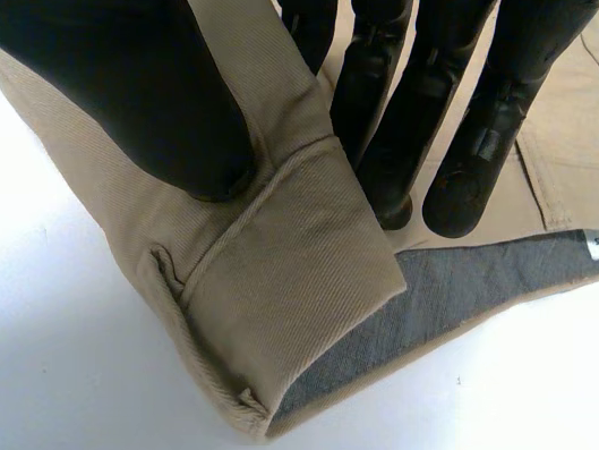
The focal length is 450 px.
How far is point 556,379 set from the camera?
0.19m

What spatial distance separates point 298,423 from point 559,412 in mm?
115

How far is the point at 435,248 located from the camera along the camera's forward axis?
18.7 centimetres

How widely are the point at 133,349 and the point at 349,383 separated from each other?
2.83 inches

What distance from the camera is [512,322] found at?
0.618 feet

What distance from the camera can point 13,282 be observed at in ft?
0.45

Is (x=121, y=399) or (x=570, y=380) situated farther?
(x=570, y=380)

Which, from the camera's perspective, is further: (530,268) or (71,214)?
(530,268)

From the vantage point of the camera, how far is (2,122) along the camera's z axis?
0.15 metres

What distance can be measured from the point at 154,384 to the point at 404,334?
89 mm

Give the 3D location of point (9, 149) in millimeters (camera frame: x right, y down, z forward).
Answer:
(-97, -25, 151)

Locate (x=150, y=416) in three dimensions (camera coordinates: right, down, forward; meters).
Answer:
(-0.045, 0.058, 0.135)

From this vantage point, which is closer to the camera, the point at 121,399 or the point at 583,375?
the point at 121,399

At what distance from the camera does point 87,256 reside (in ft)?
0.48

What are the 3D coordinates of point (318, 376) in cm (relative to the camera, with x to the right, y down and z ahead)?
(0.7, 5.1, 15.1)

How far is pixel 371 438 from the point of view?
151mm

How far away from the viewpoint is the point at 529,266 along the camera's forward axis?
0.655ft

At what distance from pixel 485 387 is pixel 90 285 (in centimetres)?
14.9

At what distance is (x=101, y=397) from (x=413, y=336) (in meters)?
0.11

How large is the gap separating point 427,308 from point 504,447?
0.06m

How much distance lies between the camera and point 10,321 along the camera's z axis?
0.441ft
